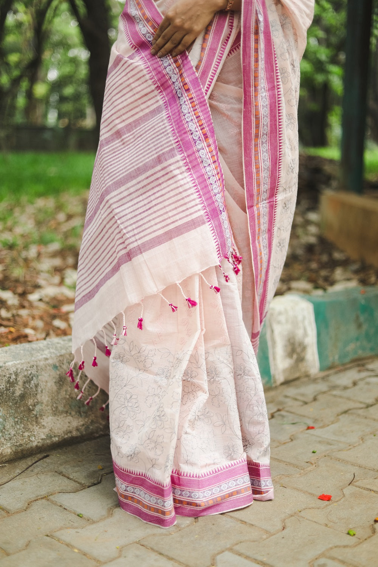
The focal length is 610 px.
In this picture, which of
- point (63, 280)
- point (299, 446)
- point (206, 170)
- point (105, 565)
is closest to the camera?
point (105, 565)

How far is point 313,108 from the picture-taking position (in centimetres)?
1391

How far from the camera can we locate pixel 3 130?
605 centimetres

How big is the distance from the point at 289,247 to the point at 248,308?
3206 mm

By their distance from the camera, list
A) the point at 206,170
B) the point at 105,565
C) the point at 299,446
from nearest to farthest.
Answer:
1. the point at 105,565
2. the point at 206,170
3. the point at 299,446

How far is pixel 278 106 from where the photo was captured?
2080 mm

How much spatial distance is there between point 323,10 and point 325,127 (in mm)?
10147

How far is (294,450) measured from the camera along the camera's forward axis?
96.5 inches

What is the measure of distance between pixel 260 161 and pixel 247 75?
0.94 ft

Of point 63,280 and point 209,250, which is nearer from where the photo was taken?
point 209,250

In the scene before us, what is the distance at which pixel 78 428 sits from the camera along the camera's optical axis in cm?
251

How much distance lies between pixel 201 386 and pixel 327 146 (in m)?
14.1

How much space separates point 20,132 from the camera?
57.3 feet

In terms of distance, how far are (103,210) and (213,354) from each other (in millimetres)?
624

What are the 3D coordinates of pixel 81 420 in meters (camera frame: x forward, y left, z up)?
(2.53, 0.45, -0.57)

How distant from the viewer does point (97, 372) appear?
2.38m

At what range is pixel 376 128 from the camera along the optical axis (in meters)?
8.47

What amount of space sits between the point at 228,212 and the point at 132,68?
58cm

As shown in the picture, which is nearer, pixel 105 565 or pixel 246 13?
pixel 105 565

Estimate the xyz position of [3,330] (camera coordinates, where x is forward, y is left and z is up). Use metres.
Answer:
(2.97, 0.91, -0.23)

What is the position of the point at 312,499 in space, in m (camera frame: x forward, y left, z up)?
(2.04, -0.41, -0.73)

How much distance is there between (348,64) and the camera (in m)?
5.23

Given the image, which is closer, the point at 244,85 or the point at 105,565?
the point at 105,565
